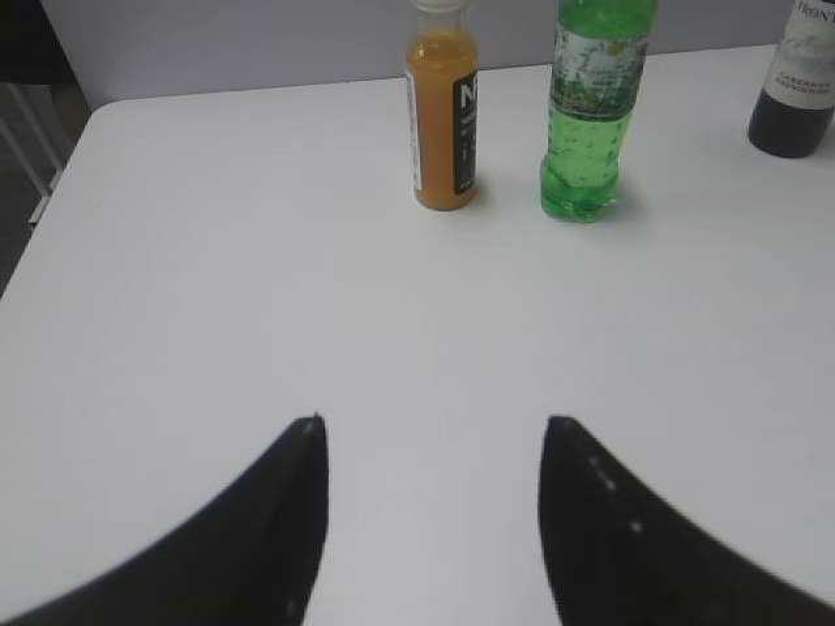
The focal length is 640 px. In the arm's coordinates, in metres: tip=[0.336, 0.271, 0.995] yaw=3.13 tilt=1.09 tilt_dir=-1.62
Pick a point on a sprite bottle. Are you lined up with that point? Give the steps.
Sprite bottle: pixel (602, 33)
Where the gripper would land, going straight down: below the picture
Offset right in the picture ≈ 0.105 m
Offset up in the picture ≈ 0.309 m
Picture right, in the arm's axes = (cos(yaw), sin(yaw)) = (cos(3.13), sin(3.13)) = (-1.000, 0.012)
Picture up, in the arm's axes = (-sin(yaw), cos(yaw)) = (-0.012, -1.000)
Move = offset right × picture right + offset up × picture up = 0.105 × (-1.000, 0.012) + 0.309 × (-0.012, -1.000) = (-0.109, -0.308) m
New position = tip + move = (0.336, 0.271) + (-0.109, -0.308) = (0.227, -0.037) m
Distance to move = √((-0.109)² + (-0.308)²) = 0.327 m
Lined up (within 0.02 m)? 0.327 ≥ 0.02, so no
